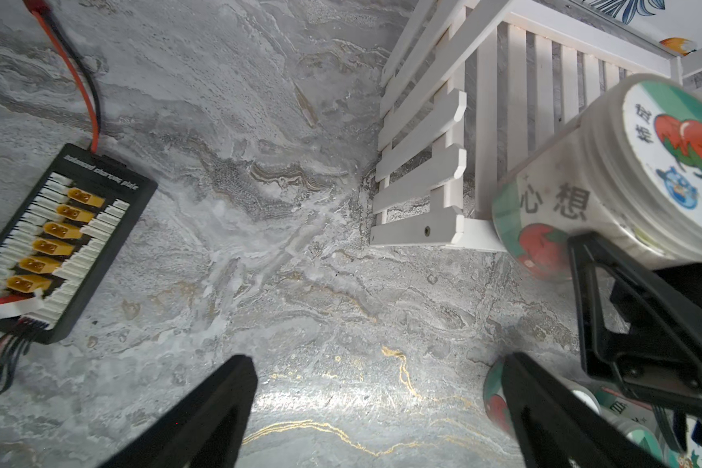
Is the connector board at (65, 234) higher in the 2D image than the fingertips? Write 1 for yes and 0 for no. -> 1
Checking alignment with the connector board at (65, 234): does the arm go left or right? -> left
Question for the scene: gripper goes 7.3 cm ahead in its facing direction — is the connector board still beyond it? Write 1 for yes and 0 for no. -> 1
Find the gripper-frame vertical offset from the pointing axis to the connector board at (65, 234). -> down 2.2 cm
